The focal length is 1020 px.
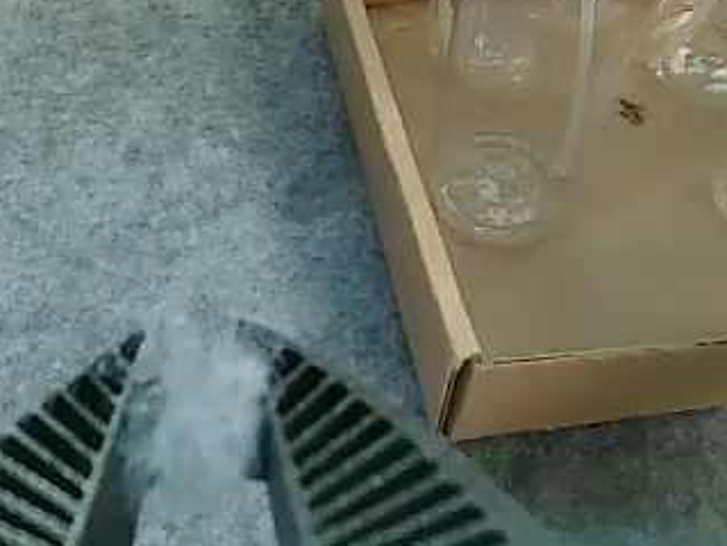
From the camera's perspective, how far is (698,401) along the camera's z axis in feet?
0.837

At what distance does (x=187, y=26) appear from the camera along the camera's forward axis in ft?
1.053

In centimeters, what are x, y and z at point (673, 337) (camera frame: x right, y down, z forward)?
(7.6, 1.6, 27.1)

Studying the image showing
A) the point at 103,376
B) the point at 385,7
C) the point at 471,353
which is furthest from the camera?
the point at 385,7

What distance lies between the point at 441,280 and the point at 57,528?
140 millimetres

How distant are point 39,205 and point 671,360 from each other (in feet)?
0.546

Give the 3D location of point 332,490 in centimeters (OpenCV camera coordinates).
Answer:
(-0.3, 2.1, 10.4)

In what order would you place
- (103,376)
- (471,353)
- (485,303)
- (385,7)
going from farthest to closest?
(385,7) → (485,303) → (471,353) → (103,376)

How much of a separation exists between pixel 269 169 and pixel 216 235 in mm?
27

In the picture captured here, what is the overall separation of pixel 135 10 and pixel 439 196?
0.119 meters

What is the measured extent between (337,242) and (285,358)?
0.515 feet

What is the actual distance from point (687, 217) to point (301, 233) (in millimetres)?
104

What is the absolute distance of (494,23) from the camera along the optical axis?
0.237 metres

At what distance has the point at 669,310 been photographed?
0.276m

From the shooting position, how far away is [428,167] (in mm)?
294

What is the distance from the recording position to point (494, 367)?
0.221 meters

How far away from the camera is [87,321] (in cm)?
26.2

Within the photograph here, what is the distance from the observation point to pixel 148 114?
11.83 inches

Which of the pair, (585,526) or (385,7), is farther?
(385,7)

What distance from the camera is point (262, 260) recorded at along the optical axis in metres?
0.276

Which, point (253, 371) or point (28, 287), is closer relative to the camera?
point (253, 371)

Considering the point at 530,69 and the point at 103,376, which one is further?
the point at 530,69

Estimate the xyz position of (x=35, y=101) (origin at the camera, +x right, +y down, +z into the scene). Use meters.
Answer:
(-0.099, -0.052, 0.300)
